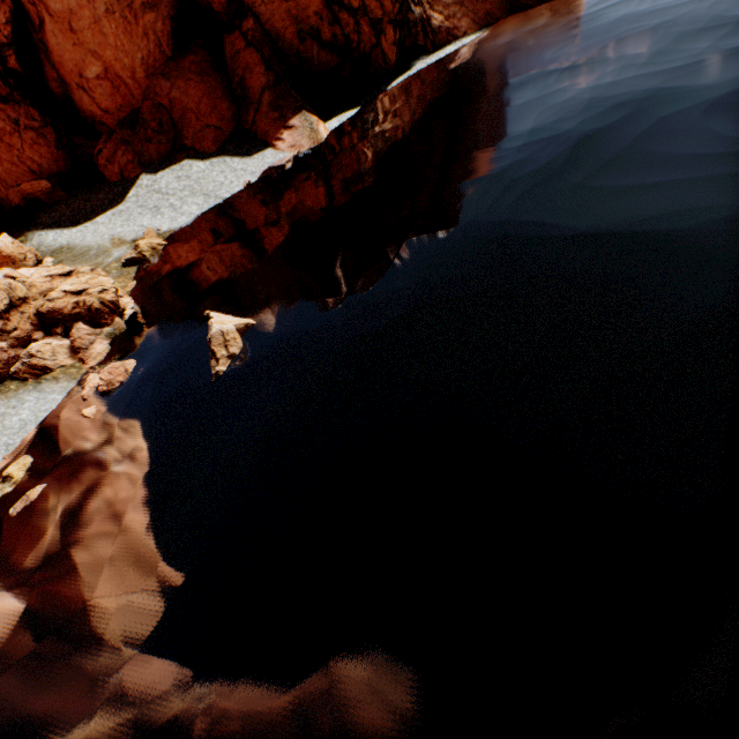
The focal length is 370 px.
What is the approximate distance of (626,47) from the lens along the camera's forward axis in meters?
17.8

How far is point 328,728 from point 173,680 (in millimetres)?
3173

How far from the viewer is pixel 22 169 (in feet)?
105

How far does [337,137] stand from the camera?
80.1ft

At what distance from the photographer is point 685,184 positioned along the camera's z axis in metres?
10.5

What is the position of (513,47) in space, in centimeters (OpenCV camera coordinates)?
(934, -2090, 2402)

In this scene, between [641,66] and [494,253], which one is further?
[641,66]

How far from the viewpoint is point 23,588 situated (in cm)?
931

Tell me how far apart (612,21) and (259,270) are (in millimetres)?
24467

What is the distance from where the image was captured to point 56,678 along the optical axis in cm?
754

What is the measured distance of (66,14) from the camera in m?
25.9

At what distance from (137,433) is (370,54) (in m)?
31.8

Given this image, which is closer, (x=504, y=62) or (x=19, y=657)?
(x=19, y=657)

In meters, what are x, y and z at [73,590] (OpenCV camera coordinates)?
(-7.03, 5.25, 8.77)

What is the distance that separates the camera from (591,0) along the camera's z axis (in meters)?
24.8

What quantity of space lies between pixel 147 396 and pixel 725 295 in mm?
16312

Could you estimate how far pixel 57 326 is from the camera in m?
16.2

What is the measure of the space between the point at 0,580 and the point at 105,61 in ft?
114

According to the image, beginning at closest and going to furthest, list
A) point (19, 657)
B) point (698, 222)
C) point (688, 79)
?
1. point (19, 657)
2. point (698, 222)
3. point (688, 79)

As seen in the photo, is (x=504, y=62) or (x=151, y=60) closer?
(x=504, y=62)

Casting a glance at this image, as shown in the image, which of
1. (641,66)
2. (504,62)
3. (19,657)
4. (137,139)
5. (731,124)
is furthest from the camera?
(137,139)

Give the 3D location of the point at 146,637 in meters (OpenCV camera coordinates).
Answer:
(-4.49, 5.40, 7.43)

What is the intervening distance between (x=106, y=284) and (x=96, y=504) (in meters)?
12.2
